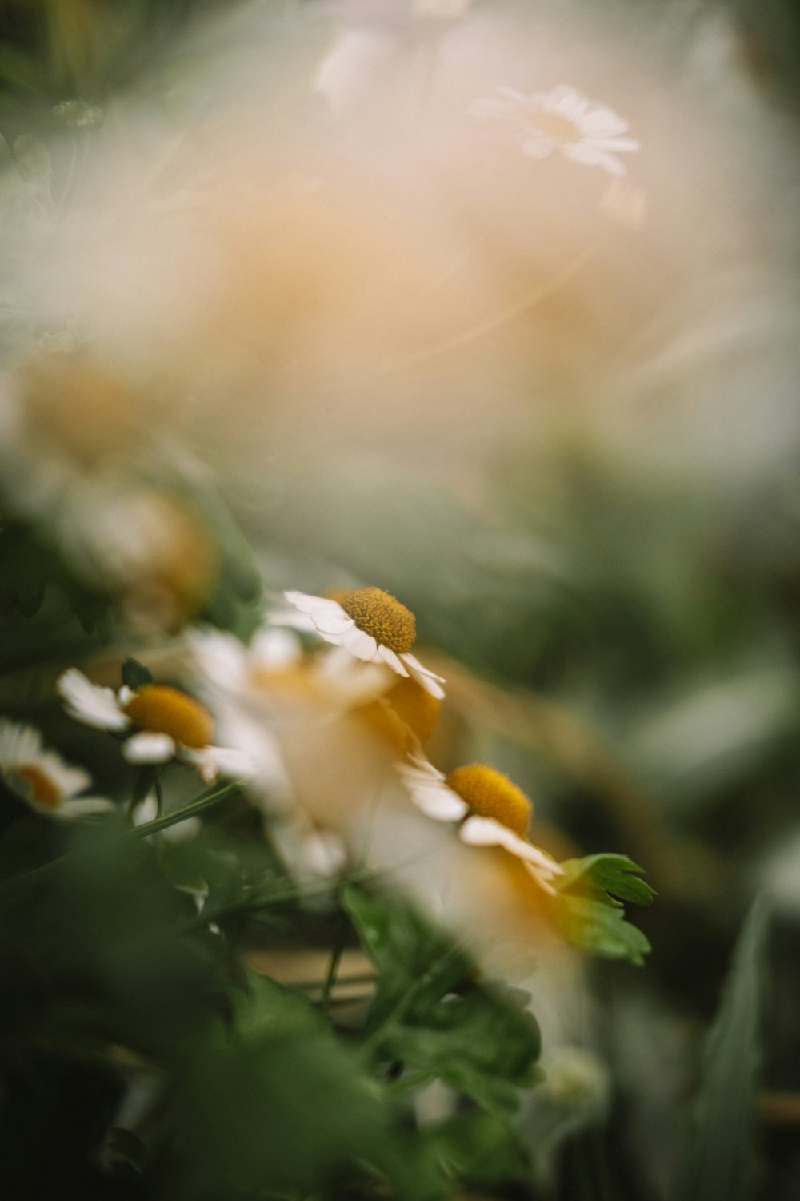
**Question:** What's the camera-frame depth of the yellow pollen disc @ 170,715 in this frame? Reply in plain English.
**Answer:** 11.0 cm or so.

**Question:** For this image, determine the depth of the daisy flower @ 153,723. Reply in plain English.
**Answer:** About 11.0 cm.

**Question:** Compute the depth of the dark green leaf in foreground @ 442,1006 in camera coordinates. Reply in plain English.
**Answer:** It's about 10.2 cm away.

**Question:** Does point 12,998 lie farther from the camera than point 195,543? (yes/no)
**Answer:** No.

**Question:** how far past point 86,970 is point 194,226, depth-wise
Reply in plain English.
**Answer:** 4.7 cm behind.

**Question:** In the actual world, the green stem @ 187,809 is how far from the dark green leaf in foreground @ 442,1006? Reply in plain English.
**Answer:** Close to 2.9 cm.

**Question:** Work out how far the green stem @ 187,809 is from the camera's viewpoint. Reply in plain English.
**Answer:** The camera is 9.8 cm from the green stem @ 187,809.

